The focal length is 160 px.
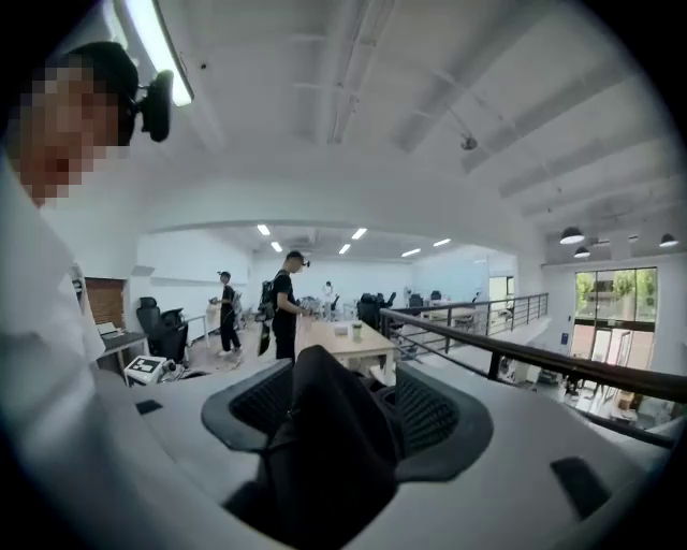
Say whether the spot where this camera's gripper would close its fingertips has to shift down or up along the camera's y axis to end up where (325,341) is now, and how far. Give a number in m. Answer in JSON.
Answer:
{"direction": "down", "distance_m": 0.584}

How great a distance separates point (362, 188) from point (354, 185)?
112 mm

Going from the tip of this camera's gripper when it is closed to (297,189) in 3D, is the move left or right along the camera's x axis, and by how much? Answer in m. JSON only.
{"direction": "left", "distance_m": 0.562}

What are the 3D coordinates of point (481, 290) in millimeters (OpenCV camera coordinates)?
(4563, 319, 4447)

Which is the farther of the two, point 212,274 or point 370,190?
point 212,274

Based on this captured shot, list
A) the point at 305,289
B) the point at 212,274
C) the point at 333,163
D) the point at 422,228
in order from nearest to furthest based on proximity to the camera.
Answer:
1. the point at 333,163
2. the point at 422,228
3. the point at 212,274
4. the point at 305,289

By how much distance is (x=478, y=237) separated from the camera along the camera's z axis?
8.741ft

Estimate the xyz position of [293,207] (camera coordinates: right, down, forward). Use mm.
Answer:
(-605, -885, 1829)

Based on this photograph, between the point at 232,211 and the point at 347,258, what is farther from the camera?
the point at 347,258

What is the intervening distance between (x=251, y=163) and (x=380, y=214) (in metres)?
1.853

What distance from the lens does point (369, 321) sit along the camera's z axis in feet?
11.035

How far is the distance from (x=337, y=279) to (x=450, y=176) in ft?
15.980

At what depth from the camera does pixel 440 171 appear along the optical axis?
2.400 m

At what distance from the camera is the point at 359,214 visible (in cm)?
203.0

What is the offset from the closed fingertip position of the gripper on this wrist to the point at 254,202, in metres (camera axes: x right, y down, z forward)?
(-1.065, -1.003, 1.614)

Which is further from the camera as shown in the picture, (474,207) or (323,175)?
(474,207)

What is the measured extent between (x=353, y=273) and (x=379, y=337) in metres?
4.672

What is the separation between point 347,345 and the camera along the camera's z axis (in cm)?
153.8

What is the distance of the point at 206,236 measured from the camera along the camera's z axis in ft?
11.500

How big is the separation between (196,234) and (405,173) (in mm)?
4709

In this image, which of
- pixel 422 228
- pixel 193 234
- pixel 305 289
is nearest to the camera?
pixel 422 228

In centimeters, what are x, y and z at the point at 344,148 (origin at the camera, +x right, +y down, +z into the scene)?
(0.7, -188.2, 194.7)

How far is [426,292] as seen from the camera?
624.4cm

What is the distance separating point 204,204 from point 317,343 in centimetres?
217.8

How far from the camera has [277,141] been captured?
1.720 m

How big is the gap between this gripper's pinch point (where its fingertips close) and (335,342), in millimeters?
1639

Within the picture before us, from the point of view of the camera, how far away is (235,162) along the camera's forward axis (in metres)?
1.630
